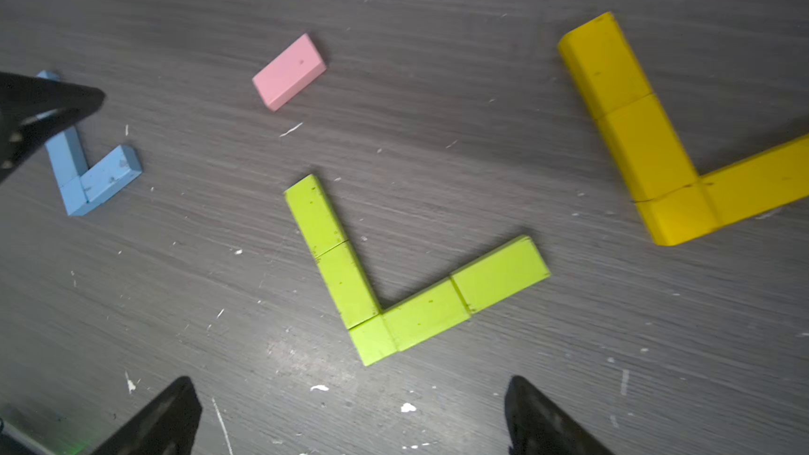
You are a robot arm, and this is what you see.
Planning a pinch grasp on the light blue block at (116, 170): how wide is it? Measure in m.
Answer:
Approximately 0.035 meters.
Which has the lower depth value, the pink block at (298, 66) or the light blue block at (116, 170)?
Answer:
The pink block.
From end to end, how long is the light blue block at (116, 170)? Measure in m.
Answer:
Approximately 0.067 meters.
Figure out the length of the pink block at (298, 66). Measure in m.
Answer:
Approximately 0.061 meters.
